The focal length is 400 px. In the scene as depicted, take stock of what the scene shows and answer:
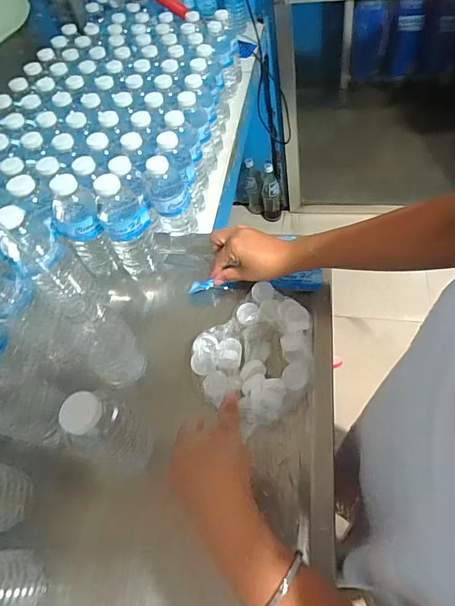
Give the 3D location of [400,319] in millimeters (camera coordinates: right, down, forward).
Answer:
(656, 37, 1448)

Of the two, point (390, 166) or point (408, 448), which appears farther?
point (390, 166)

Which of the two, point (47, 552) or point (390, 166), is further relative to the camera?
point (390, 166)

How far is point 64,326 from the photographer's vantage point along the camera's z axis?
60.9 cm

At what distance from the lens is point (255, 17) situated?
1.05 metres

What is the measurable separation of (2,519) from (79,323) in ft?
0.76

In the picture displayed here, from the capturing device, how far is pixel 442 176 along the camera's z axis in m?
1.89

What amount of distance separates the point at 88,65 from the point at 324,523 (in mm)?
852

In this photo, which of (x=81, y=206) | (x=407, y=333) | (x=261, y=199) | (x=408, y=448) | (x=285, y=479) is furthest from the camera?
(x=261, y=199)

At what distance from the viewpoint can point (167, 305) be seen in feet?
2.08

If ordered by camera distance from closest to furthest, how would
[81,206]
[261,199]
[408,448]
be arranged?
[408,448], [81,206], [261,199]

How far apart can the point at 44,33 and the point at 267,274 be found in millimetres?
970

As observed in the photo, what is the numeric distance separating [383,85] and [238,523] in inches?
94.93

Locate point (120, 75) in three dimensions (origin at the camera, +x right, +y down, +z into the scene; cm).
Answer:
(-20.5, -45.6, 73.2)

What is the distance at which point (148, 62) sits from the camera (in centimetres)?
72.2

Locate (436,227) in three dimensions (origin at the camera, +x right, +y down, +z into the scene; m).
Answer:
(0.238, -0.089, 0.413)

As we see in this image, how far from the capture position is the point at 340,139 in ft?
6.11

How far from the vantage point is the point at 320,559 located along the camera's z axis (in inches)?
17.23

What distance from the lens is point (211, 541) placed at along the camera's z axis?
0.33 meters

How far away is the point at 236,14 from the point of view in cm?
99.7

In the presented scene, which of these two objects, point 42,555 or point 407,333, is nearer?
point 42,555

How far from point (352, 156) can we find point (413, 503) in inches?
75.01

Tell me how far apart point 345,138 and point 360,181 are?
0.24 meters
